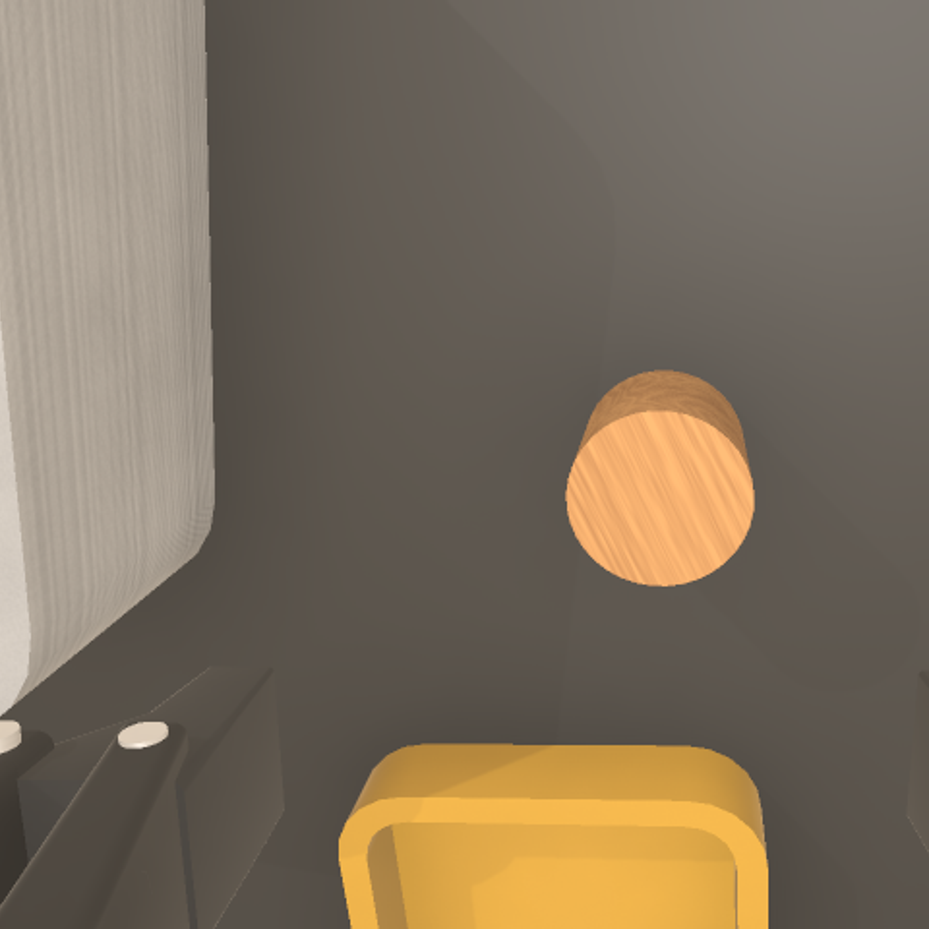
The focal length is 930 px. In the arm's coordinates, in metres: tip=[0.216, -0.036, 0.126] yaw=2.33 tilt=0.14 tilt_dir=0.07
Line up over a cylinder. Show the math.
Cylinder: at (660, 480)
Where the gripper would land: (631, 504)
Error right in the image: about 0.006 m
Error up in the image: about 0.005 m
Image right, in the arm's axes = (cos(yaw), sin(yaw)) = (cos(2.33), sin(2.33)) = (-0.688, 0.725)
Image up, in the arm's axes = (-sin(yaw), cos(yaw)) = (-0.725, -0.688)
Move = error right * image right + error up * image up = 0.006 * (-0.688, 0.725) + 0.005 * (-0.725, -0.688) = (-0.008, 0.001) m
Goal = tip + move = (0.216, -0.036) + (-0.008, 0.001) = (0.208, -0.035) m
Length of the move = sqrt((-0.008)^2 + 0.001^2) = 0.008 m
Lined up to begin with (within 0.02 m)? 0.008 < 0.02, so yes
